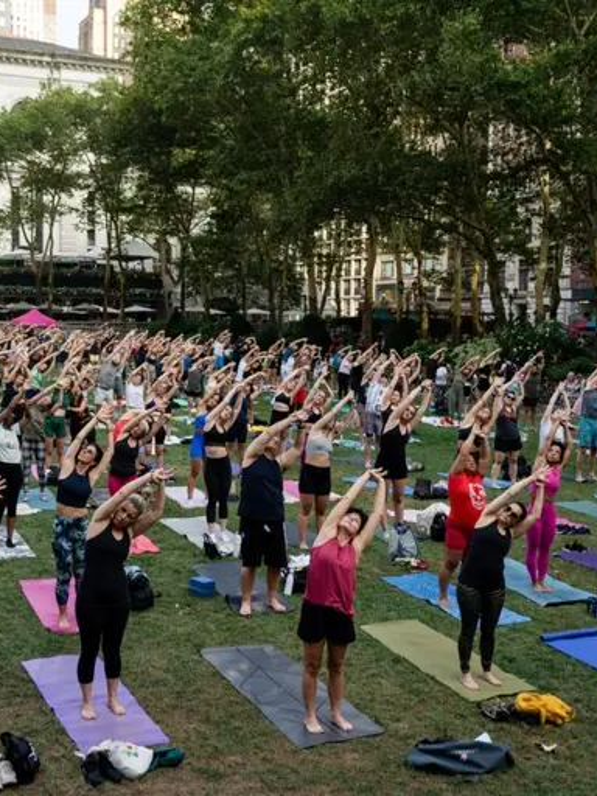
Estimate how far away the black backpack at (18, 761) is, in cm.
596.9
